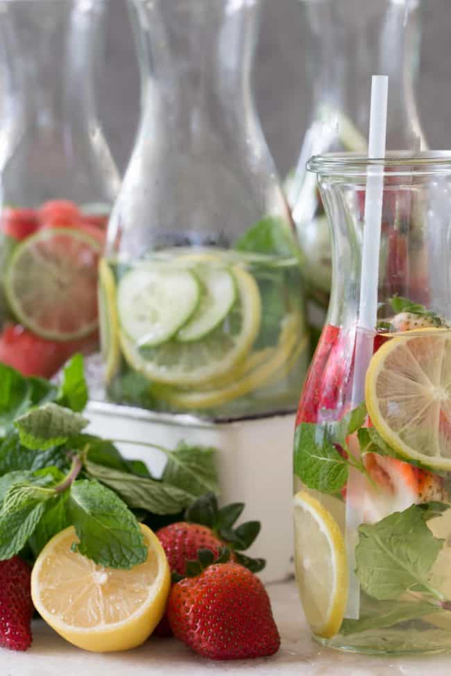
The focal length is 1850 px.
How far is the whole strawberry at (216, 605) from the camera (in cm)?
70.8
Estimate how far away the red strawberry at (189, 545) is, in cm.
74.5
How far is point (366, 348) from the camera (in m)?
0.700
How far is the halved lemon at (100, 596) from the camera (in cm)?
71.7
